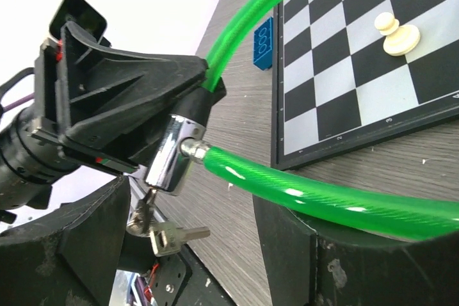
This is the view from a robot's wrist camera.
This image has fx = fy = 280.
[INFO] measured fingertip distance to the white pawn (centimetres): 17.7
